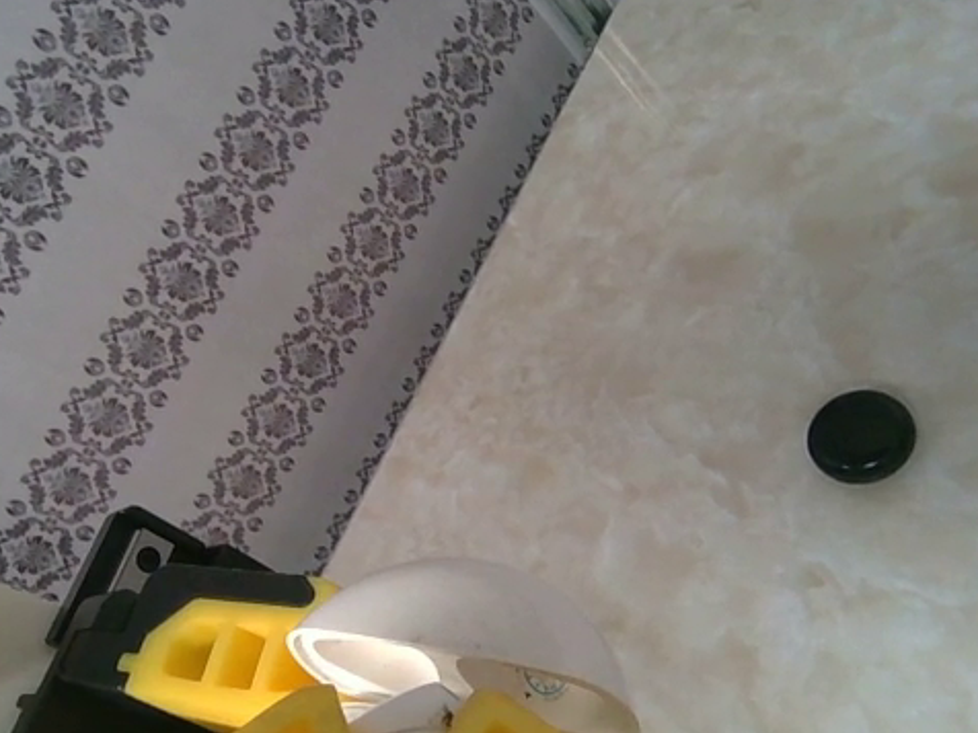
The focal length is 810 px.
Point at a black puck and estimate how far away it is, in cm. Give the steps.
Pixel: (861, 436)
Endpoints: (840, 394), (882, 479)
Apparent span = √((882 − 840)² + (479 − 394)²) = 95 px
Real span ≈ 4.8 cm
Depth = focal length × real span ÷ apparent span = 810 × 4.8 ÷ 95 = 40.9 cm
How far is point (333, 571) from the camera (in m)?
0.68
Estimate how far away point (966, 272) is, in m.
0.41
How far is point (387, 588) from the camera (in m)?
0.10
